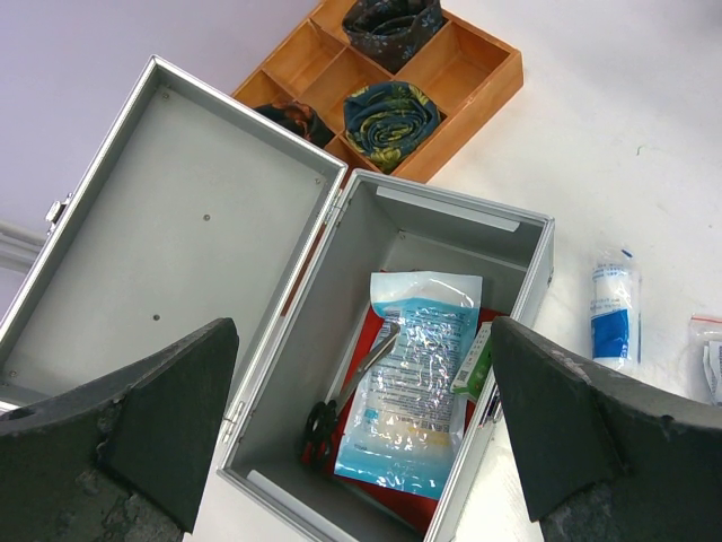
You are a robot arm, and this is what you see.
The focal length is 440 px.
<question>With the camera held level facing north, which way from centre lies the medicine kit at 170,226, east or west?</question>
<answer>west</answer>
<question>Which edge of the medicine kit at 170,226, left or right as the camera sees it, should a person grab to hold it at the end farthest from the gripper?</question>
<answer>left</answer>
